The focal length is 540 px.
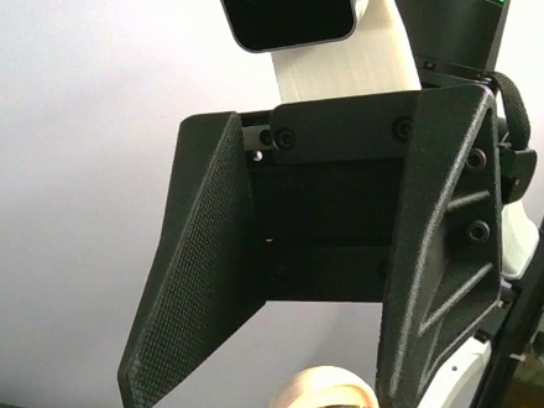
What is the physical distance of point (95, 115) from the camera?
27.02 inches

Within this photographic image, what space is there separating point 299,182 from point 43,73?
0.589 meters

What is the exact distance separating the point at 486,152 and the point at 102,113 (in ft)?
1.970

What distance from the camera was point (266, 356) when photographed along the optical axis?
0.744 metres

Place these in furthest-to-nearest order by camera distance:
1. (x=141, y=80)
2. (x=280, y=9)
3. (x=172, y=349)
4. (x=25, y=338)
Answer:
(x=25, y=338), (x=141, y=80), (x=280, y=9), (x=172, y=349)

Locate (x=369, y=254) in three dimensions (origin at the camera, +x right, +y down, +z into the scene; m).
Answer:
(0.032, 0.016, 0.174)

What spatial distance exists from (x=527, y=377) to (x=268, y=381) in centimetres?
244.7

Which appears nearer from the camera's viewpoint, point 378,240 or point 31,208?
point 378,240

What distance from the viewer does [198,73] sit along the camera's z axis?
2.207ft

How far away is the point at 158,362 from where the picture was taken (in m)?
0.135

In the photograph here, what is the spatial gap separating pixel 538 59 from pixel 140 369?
2.209 ft

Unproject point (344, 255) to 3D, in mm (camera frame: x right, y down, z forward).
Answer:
(24, 17, 177)

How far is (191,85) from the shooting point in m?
0.676

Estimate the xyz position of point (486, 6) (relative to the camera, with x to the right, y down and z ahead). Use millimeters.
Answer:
(97, -90, 236)

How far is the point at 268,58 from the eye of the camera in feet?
2.188

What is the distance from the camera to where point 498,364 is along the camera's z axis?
0.714 m

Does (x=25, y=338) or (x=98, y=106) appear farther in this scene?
(x=25, y=338)

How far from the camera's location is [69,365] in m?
0.752

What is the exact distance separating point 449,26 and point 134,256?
56.5 centimetres

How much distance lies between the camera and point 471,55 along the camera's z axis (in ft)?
0.812

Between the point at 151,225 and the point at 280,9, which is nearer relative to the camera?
the point at 280,9

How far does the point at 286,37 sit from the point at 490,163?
0.074 meters

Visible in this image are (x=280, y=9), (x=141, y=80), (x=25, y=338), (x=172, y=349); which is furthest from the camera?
(x=25, y=338)
